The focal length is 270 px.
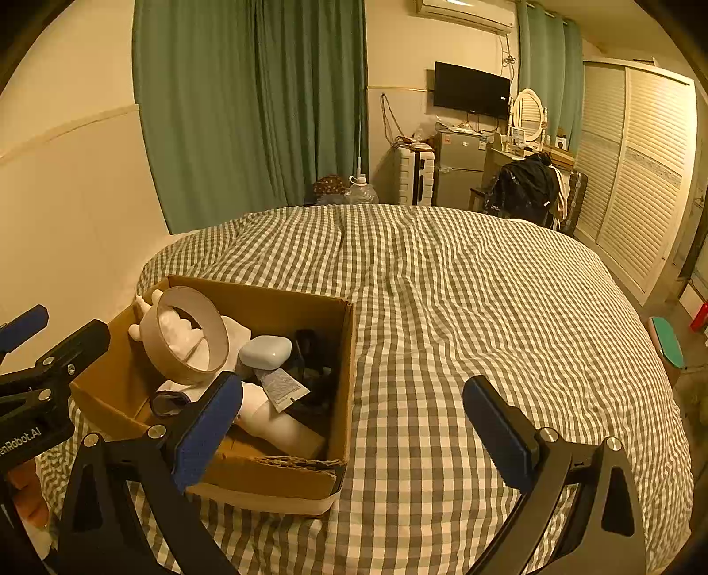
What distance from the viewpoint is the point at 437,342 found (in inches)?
14.59

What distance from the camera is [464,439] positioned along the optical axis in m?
0.219

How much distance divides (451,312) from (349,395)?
35.9 cm

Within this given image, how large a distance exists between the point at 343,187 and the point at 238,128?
50.39 inches

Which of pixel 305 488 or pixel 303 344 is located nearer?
pixel 305 488

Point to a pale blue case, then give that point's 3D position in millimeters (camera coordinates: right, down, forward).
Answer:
(266, 352), at (-85, 55, 255)

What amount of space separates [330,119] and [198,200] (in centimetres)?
189.7

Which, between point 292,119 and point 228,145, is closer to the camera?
point 228,145

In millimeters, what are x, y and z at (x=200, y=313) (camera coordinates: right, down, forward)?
(-153, 17, 242)

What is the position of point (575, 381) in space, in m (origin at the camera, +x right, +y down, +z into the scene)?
(0.388, 0.149, 0.339)

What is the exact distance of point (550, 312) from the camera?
1.612ft

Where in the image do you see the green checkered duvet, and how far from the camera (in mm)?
(487, 288), 547 mm

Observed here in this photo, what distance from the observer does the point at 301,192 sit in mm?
2860

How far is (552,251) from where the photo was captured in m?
0.678

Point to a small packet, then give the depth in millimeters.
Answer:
[281,387], 231 millimeters

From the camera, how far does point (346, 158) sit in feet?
8.845

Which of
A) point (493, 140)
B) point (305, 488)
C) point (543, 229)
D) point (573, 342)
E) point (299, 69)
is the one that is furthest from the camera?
point (493, 140)

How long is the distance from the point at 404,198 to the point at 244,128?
1565 millimetres

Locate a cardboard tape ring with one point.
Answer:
(190, 336)

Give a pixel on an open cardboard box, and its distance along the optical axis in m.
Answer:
(275, 482), 0.132 m

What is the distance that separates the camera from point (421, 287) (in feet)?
1.712

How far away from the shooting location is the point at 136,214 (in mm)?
709

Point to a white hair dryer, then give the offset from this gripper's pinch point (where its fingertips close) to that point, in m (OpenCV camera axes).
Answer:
(275, 420), offset (-0.070, 0.073, 0.086)
